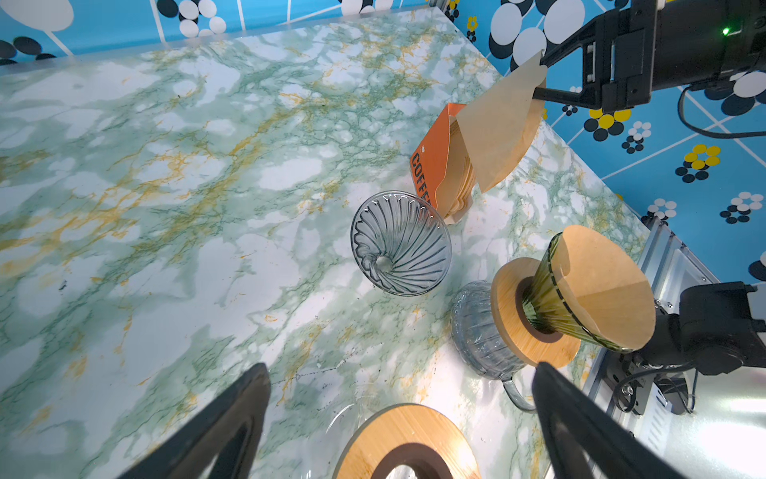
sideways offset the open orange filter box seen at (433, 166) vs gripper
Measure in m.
right: 0.051 metres
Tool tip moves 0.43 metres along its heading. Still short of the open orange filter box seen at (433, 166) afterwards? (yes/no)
no
